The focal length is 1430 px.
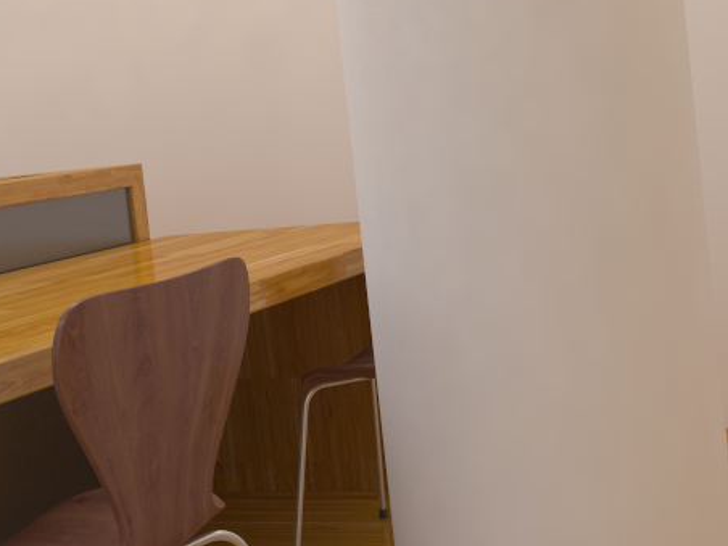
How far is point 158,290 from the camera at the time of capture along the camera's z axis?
5.13ft

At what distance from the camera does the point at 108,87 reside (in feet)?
13.1

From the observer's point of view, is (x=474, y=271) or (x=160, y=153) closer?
(x=474, y=271)

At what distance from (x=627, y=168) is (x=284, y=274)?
0.89 metres

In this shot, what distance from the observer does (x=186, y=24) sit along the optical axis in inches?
153

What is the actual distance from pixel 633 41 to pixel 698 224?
245mm

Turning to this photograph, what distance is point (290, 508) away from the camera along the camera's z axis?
3.20m

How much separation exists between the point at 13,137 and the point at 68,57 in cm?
30

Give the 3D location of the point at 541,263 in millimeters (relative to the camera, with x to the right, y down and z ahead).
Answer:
(197, -11, 1577)

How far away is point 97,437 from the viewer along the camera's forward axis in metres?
1.50

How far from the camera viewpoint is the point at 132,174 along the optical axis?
333 cm

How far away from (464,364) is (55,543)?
0.56 m

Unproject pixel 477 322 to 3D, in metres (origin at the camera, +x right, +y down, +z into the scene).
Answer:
(0.13, 0.06, 1.60)

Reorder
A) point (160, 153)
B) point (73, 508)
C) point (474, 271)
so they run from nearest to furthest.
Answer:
point (474, 271) < point (73, 508) < point (160, 153)

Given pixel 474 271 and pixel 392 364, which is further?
pixel 392 364

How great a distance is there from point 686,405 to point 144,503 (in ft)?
2.03

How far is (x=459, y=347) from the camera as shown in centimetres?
162

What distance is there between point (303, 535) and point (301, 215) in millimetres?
1081

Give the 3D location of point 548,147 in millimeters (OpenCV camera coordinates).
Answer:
(203, -138, 1561)

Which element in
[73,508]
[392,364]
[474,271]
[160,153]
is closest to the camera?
[474,271]

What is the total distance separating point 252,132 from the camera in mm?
3841

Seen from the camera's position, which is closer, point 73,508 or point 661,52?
point 661,52

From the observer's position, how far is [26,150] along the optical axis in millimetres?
4147
